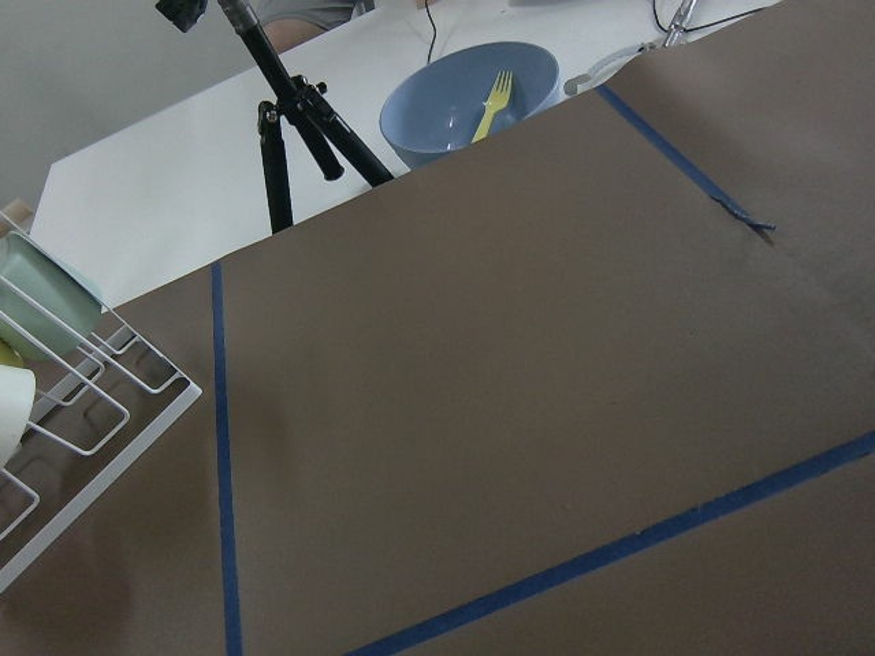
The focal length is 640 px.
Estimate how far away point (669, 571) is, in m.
0.314
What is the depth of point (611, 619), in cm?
30.9
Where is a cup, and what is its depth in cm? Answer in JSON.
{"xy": [17, 381], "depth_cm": 41.0}
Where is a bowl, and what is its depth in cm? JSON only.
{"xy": [429, 116], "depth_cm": 72.2}
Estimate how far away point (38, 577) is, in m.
0.440
